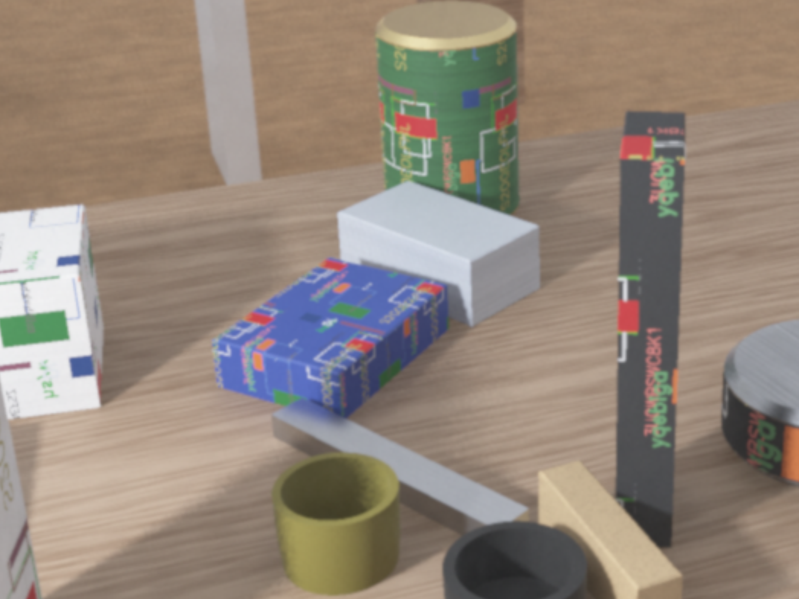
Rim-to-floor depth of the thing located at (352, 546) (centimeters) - 2.8 cm
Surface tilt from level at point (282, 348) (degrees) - 1°
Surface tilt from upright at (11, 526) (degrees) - 0°
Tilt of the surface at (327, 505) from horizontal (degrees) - 86°
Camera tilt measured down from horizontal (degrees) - 28°
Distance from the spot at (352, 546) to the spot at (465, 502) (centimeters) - 5.6 cm
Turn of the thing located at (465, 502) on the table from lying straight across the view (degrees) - 44°
